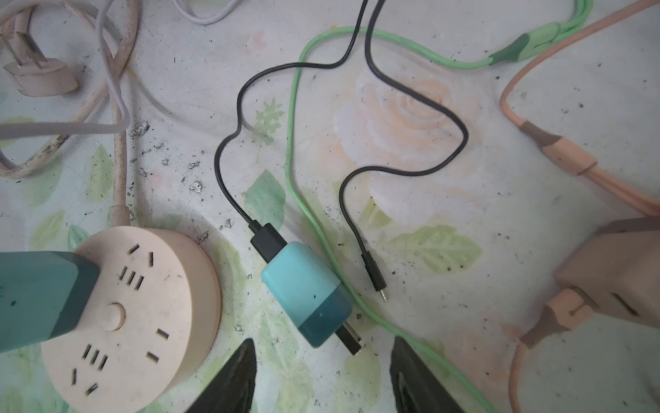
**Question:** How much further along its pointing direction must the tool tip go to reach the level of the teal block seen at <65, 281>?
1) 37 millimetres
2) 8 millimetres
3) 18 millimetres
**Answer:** 1

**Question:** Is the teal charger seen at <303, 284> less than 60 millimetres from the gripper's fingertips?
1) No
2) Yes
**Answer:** 2

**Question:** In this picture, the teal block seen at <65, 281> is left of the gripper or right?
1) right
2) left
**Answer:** 2

